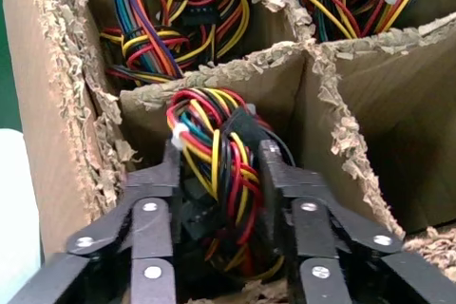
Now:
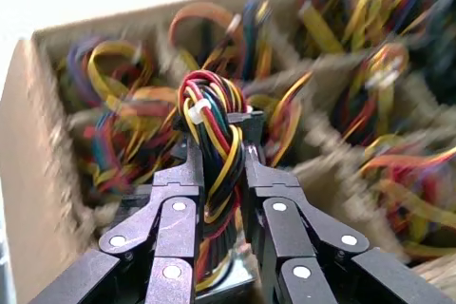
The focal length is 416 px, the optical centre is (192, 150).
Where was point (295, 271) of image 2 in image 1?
on the gripper
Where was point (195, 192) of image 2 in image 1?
on the gripper
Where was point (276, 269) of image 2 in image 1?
on the gripper
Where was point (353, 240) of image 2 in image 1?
on the gripper
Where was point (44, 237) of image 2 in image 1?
[49, 131]
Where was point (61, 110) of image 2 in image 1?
out of view
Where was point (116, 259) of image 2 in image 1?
on the gripper
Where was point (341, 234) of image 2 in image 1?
on the gripper
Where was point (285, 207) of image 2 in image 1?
on the gripper
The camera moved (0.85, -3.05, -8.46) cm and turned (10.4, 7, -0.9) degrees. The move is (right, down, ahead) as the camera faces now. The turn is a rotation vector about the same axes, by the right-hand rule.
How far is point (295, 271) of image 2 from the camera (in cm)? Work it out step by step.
Match in image 1: it moves with the camera, so can't triangulate
Depth by eye ≈ 8.8 cm
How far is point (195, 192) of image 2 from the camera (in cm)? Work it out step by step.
Match in image 1: it moves with the camera, so can't triangulate
Depth by eye ≈ 11.9 cm
